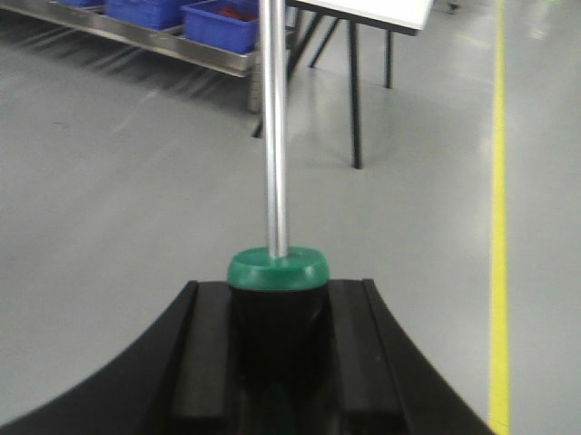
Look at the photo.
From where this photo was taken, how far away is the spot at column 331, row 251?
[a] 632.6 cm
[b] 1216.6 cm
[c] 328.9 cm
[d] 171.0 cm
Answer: d
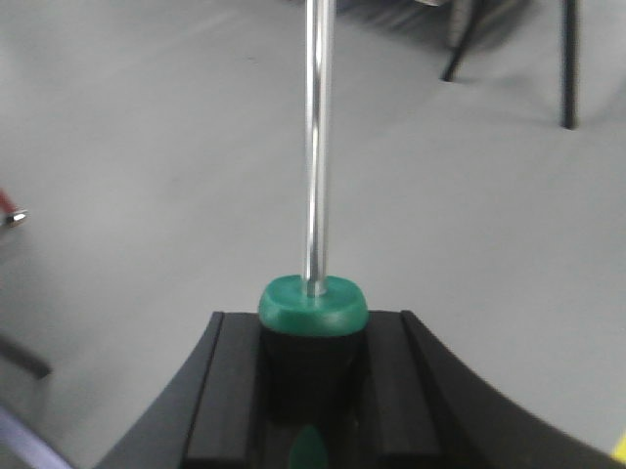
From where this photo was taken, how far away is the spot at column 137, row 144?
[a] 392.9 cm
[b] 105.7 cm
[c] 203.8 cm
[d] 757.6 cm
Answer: c
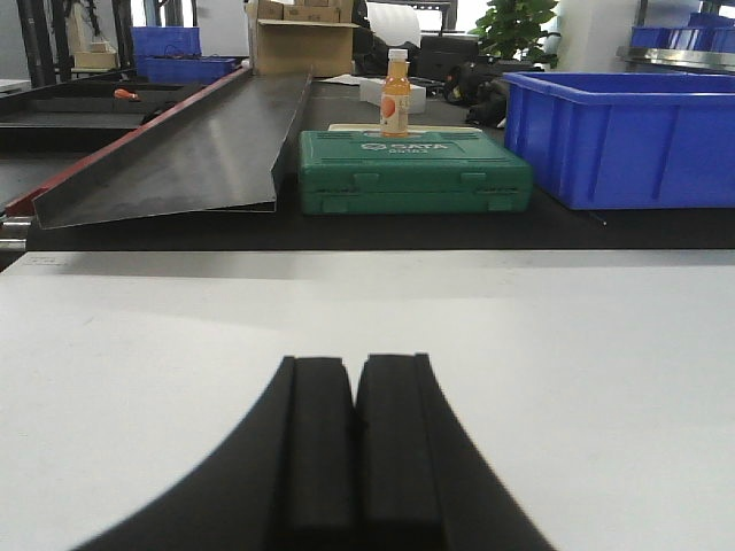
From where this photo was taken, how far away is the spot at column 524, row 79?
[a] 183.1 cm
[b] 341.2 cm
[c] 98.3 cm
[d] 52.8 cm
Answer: c
